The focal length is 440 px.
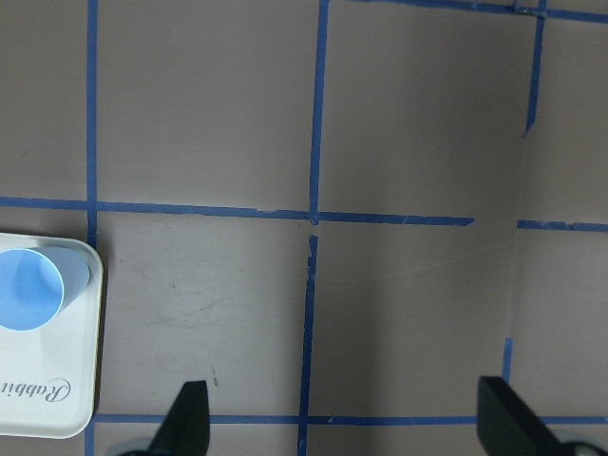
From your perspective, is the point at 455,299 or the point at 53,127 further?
the point at 455,299

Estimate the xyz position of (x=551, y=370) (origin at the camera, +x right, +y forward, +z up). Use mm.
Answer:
(298, 535, -171)

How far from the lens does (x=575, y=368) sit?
1.762ft

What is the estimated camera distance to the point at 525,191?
510mm

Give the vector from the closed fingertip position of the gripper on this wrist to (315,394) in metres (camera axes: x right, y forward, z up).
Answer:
(-0.002, 0.353, -0.135)

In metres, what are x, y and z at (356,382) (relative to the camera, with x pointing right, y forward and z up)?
(0.059, 0.516, -0.179)

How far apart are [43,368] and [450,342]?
462mm

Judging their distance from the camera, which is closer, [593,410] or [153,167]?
[153,167]

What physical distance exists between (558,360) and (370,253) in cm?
26.9

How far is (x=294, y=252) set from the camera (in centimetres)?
49.5

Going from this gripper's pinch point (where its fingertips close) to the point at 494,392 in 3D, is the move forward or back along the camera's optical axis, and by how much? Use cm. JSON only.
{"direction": "back", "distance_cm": 2.7}

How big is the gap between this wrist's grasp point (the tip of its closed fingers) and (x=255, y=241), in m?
0.341

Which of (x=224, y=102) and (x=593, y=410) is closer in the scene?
(x=224, y=102)

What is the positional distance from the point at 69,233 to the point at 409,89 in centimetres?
40.2

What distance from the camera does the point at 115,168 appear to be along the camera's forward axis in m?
0.472

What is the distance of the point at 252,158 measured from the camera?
0.482 meters

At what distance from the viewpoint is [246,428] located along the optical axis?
20.10 inches

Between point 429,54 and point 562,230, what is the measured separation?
0.845 feet

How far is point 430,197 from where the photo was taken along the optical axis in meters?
0.502

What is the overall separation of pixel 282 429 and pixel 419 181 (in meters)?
0.328

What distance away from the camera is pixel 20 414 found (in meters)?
0.485

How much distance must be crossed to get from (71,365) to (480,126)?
1.731ft

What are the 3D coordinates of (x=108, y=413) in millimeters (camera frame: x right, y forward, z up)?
(-223, 496, -207)

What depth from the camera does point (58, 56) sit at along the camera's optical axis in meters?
0.457

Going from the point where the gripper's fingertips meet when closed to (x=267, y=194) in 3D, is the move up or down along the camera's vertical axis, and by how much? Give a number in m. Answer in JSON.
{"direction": "up", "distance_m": 0.097}
